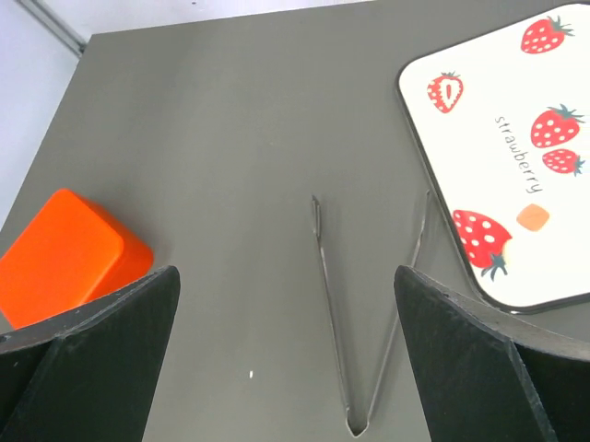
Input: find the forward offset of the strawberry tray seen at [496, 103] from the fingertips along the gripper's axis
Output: 324mm
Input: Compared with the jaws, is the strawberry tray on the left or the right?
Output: right
